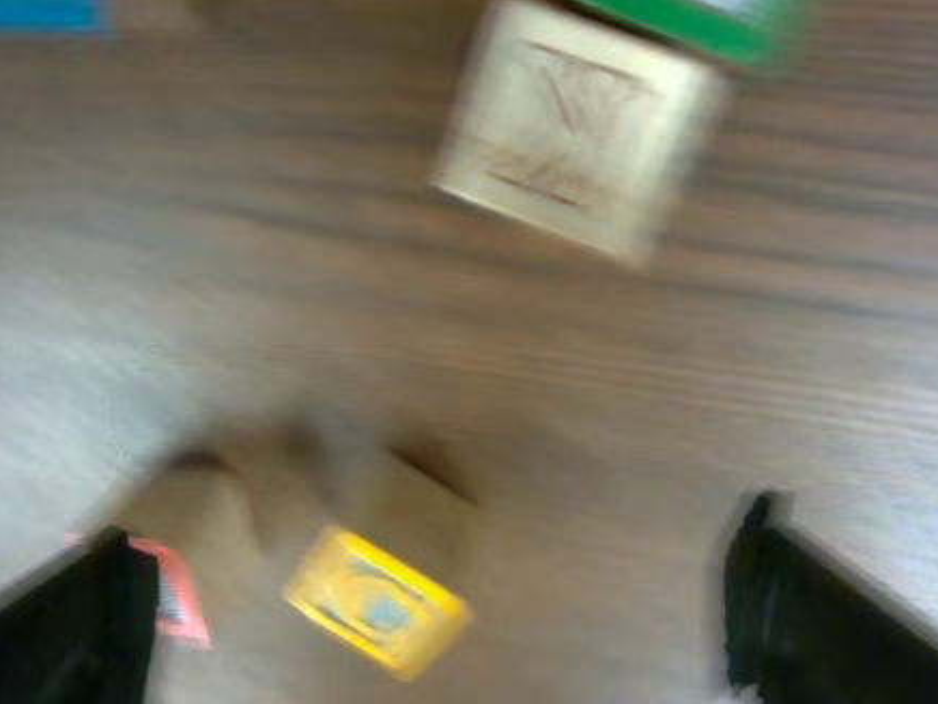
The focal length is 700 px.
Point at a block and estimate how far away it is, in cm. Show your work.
Position in the image: (588, 108)
Opposite edges: (538, 228), (613, 31)
Apparent span = sqrt((613 - 538)^2 + (228 - 31)^2) = 211 px
Real span ≈ 3.0 cm
Depth = focal length * real span / apparent span = 700 * 3.0 / 211 = 10.0 cm
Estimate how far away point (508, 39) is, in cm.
10.0
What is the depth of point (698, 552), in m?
0.161
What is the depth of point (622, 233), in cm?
10.7
